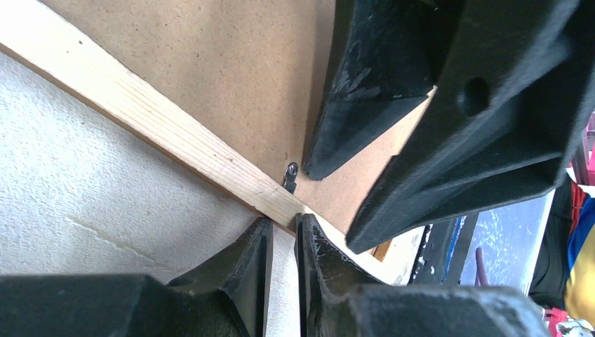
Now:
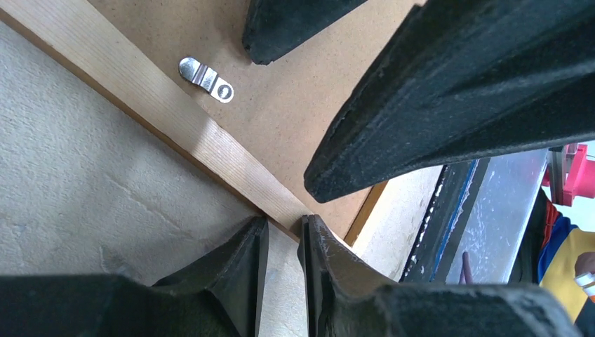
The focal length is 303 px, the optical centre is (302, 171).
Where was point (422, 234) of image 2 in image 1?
[428, 234]
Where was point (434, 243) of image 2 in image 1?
[443, 242]
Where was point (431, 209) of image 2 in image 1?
hidden
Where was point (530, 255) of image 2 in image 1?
[558, 241]
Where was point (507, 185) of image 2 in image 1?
hidden
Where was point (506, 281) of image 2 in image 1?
[532, 270]
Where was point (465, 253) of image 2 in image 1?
[478, 249]
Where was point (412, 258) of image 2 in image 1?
[420, 259]
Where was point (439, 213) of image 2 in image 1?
hidden
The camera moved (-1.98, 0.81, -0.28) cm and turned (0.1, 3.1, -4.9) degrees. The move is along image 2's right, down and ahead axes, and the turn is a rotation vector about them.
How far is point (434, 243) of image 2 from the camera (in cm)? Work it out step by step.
Same point in image 1: (443, 242)
Lens distortion: small
With the camera's turn undone = (443, 242) rotated by (-0.1, -3.1, 4.9) degrees = (417, 252)
Shift in x = 417 - 434 = -17 px
Pixels from centre = 417 - 302 = 115 px
Depth = (focal length * move right - pixels from centre * move ahead) / shift = (303 * (-1.98) - 115 * (-0.28)) / (-17) = (-599.94 - (-32.2)) / (-17) = -567.74 / (-17) = 33.4 cm
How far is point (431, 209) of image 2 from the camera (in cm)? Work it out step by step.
Same point in image 1: hidden, so can't triangulate
Depth ≈ 30.6 cm
